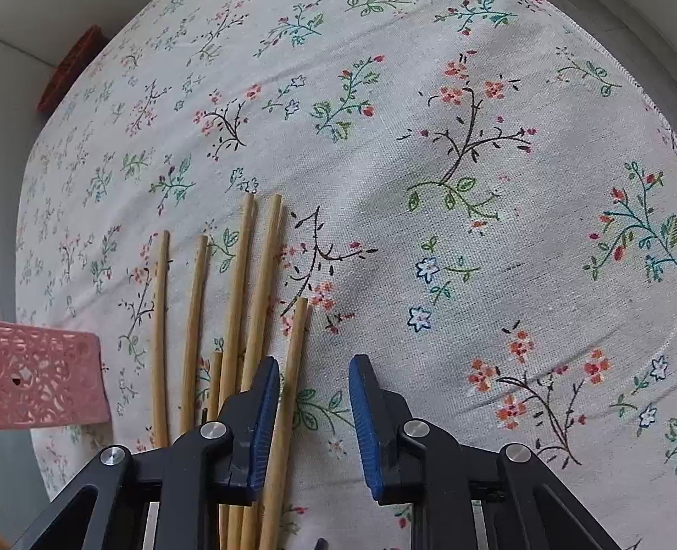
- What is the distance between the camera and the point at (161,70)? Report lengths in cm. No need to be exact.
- About 22 centimeters.
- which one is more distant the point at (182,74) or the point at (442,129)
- That would be the point at (182,74).
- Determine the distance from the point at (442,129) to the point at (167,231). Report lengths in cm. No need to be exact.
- Best guess: 16 centimeters.
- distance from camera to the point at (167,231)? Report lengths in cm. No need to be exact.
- About 18 centimeters from the camera.
